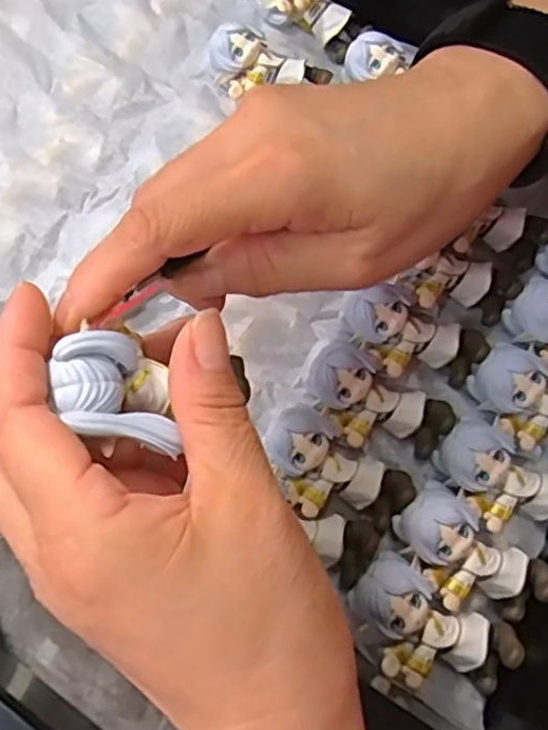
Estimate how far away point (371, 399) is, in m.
0.280
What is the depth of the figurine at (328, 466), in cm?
28.5
